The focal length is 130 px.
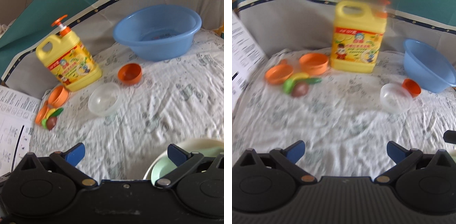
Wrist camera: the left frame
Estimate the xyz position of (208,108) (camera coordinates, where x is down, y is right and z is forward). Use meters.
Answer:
(-0.008, 0.188, 0.200)

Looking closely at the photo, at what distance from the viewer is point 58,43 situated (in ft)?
1.069

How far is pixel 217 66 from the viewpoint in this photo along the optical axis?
22.7cm

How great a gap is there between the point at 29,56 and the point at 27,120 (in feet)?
1.095

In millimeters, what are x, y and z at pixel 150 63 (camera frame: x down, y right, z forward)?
(-143, 109, 343)

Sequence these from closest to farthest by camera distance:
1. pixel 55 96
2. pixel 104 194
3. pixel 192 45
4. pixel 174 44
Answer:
pixel 104 194 < pixel 174 44 < pixel 192 45 < pixel 55 96

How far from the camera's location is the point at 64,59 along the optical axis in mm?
363

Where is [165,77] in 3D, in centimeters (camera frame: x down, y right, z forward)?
(-8.9, 13.5, 29.6)

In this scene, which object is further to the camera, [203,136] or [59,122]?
[59,122]

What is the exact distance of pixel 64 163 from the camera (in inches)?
2.96

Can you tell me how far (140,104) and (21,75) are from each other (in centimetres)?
69.4

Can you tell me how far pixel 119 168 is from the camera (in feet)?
0.777

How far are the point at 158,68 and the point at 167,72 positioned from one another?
1.36 inches

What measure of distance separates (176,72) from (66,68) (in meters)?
0.335

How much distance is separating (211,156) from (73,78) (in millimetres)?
444

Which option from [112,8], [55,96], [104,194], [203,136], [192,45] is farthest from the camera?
[55,96]

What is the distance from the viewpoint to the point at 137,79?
309 millimetres

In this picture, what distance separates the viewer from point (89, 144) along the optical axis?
0.309 m

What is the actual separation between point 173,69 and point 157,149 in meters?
0.211

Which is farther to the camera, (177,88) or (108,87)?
(108,87)

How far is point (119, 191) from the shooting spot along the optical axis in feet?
0.166

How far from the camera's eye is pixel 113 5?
357 millimetres

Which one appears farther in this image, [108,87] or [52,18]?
[52,18]
